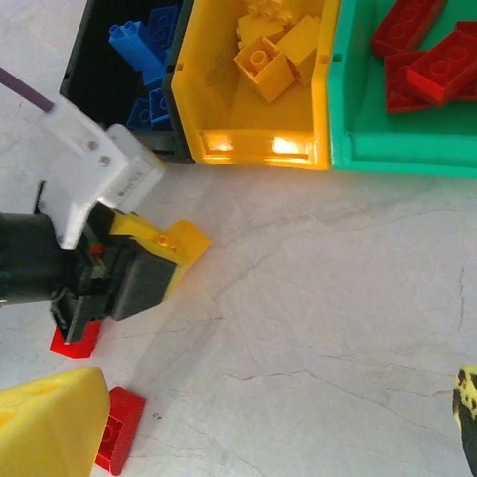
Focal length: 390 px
**Question:** A crop window is centered on the yellow brick @ (261, 62). To re-center it on the red lego @ (409, 20), which way should it slide, left or right?
**Answer:** right

**Question:** If the camera panned left, would the red lego @ (409, 20)'s distance from the centre of the view grow?
**Answer:** yes

